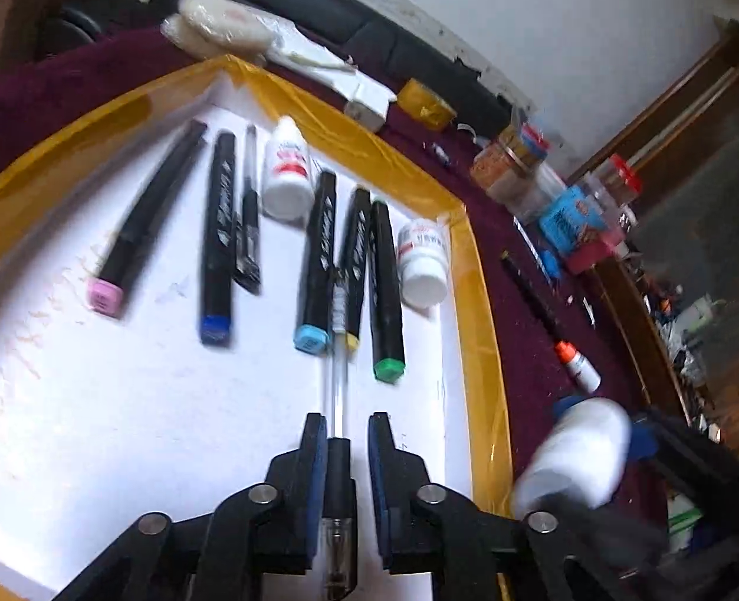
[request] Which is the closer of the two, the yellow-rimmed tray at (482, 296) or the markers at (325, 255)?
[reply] the markers
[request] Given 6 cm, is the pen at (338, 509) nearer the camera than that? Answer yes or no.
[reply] no
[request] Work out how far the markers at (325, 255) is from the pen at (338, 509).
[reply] 12.1 cm
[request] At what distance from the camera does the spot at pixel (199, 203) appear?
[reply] 17.0 cm
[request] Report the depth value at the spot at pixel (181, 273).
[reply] 14.2 cm
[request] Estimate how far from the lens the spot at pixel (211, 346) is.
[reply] 13.3 cm
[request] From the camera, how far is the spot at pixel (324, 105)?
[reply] 24.6 cm
